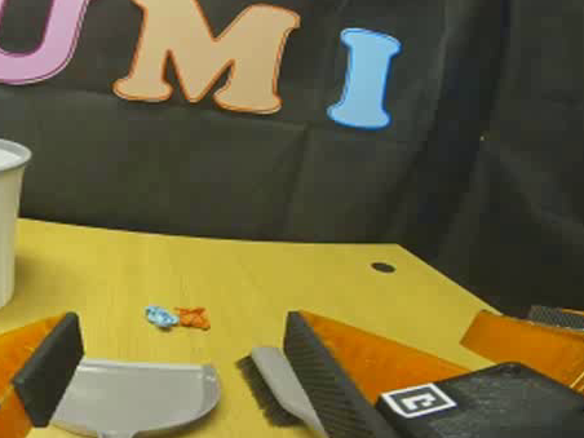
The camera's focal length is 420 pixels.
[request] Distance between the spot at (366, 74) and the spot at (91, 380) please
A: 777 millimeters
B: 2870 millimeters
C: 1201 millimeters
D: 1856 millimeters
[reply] A
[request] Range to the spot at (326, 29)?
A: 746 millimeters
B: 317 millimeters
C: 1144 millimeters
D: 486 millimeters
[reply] A
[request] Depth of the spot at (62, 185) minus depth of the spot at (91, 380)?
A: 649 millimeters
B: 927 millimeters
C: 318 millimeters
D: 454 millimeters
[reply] C
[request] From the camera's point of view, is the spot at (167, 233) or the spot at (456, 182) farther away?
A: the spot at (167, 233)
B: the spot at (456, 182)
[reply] B
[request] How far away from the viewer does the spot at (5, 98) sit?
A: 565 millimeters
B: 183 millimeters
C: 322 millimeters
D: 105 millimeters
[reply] A
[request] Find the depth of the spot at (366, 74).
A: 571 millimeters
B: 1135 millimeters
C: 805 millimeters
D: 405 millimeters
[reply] C
